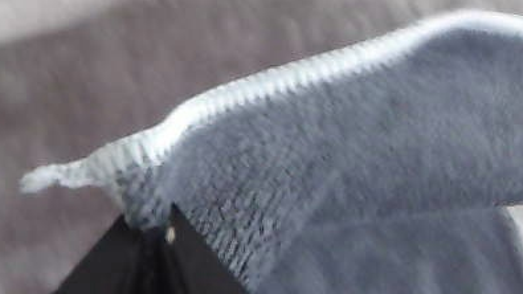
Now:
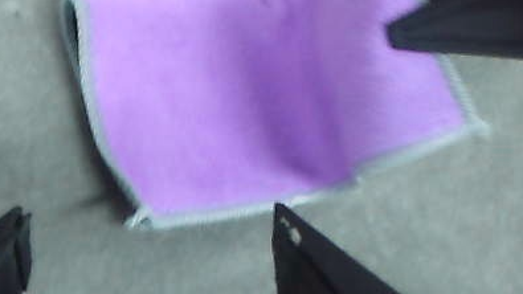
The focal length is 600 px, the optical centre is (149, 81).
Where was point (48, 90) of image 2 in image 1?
out of view
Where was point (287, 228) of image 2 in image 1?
on the gripper
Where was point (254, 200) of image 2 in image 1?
out of view
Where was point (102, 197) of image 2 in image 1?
out of view
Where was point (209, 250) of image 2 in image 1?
out of view
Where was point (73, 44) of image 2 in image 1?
out of view
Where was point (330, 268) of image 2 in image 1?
on the gripper
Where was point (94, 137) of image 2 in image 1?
out of view
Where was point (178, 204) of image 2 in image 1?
out of view
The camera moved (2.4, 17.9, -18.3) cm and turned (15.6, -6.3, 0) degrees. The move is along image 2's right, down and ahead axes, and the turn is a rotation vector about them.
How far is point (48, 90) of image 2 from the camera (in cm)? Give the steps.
Match in image 1: out of view, so can't triangulate
Estimated depth: about 28.4 cm
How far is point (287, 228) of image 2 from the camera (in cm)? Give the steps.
Match in image 1: it moves with the camera, so can't triangulate
Estimated depth: about 12.0 cm
